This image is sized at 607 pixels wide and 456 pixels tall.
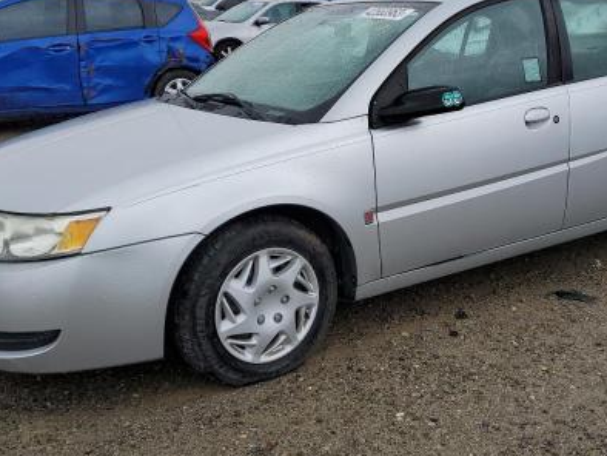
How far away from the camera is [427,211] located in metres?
3.51

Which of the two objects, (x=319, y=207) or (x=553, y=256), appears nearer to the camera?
(x=319, y=207)

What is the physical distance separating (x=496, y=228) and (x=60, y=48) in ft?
20.2

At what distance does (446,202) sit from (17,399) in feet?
6.32

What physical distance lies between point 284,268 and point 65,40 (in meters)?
6.18

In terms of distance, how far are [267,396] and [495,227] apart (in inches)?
51.9

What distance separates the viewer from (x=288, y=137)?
3.28 meters

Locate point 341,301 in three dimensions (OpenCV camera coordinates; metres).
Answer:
(0.17, 0.32, 3.56)

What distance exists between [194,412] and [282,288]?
0.57 meters

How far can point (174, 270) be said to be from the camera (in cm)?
301

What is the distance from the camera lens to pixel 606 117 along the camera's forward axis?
156 inches

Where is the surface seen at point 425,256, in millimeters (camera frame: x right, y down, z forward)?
(546, 127, 3600)

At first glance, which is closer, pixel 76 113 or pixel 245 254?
pixel 245 254

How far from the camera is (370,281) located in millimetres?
3497

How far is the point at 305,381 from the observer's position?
3.37 metres

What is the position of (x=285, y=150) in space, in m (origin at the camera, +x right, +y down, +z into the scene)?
(-0.07, -0.31, 3.23)

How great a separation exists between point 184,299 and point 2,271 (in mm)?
638

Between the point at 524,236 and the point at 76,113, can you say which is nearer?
the point at 524,236

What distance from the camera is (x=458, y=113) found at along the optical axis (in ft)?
11.7

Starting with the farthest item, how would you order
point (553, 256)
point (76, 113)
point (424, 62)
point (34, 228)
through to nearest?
point (76, 113), point (553, 256), point (424, 62), point (34, 228)

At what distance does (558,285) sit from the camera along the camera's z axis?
13.9 ft

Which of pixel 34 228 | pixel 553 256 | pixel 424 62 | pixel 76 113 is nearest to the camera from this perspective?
pixel 34 228

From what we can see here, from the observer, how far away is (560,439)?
2.86 meters
